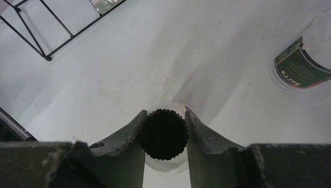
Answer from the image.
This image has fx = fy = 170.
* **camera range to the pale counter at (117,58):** 39.4 cm
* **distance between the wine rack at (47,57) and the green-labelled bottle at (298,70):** 52.6 cm
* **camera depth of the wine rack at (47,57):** 40.4 cm
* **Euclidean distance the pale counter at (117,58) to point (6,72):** 28.0 cm
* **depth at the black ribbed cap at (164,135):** 9.7 cm
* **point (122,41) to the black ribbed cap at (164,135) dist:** 35.9 cm
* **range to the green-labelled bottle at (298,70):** 27.4 cm
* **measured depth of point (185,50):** 38.5 cm
